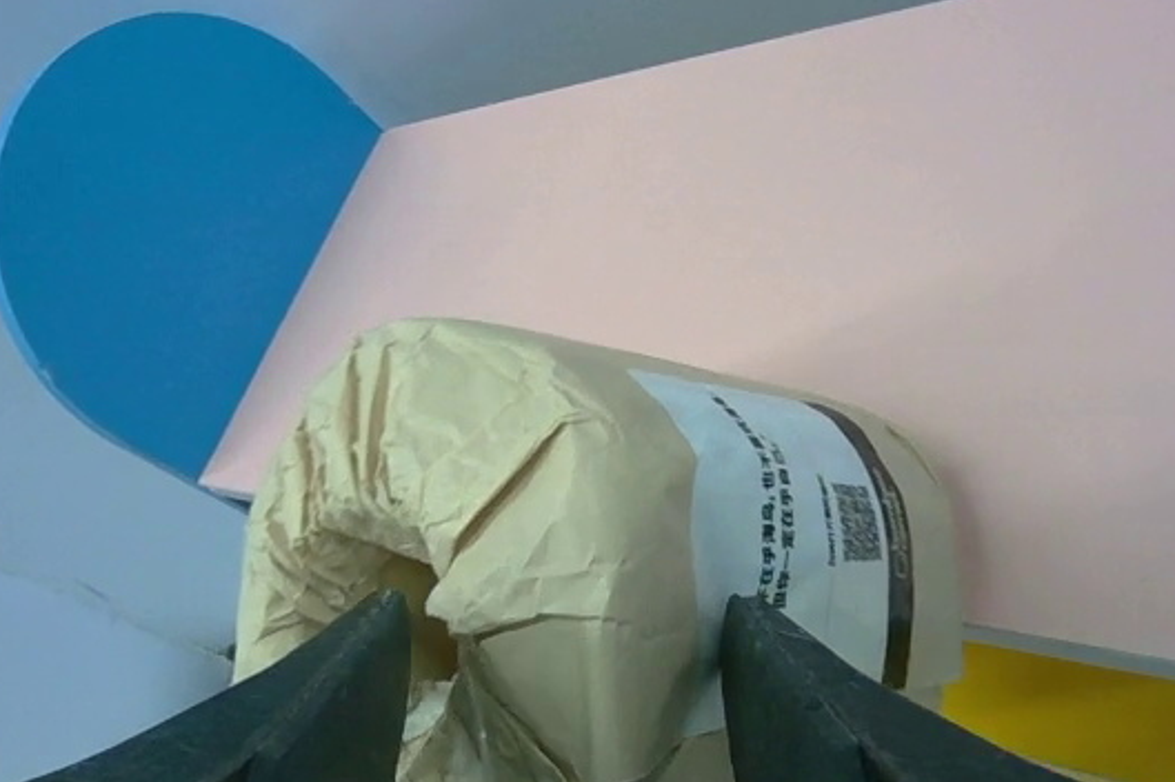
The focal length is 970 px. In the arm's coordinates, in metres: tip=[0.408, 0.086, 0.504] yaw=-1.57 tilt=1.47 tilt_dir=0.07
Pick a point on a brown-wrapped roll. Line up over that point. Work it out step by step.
Brown-wrapped roll: pixel (536, 556)
Going straight down, the gripper lands at: (561, 605)
Offset right in the picture ≈ 0.011 m, after correcting for the viewing angle (in raw pixels, the point is left of the landing spot)
Offset up in the picture ≈ -0.005 m, after correcting for the viewing angle (in raw pixels, the point is above the landing spot)
Picture right, in the arm's axes = (cos(yaw), sin(yaw)) = (cos(-1.57), sin(-1.57)) = (0.001, -1.000)
Picture up, in the arm's axes = (-sin(yaw), cos(yaw)) = (1.000, 0.001)
Move = offset right × picture right + offset up × picture up = 0.011 × (0.001, -1.000) + (-0.005) × (1.000, 0.001) = (-0.005, -0.011) m
New position = tip + move = (0.408, 0.086) + (-0.005, -0.011) = (0.403, 0.075) m
Length of the move = √((-0.005)² + (-0.011)²) = 0.012 m
Lined up before the move (within 0.02 m)? 0.012 < 0.02, so yes
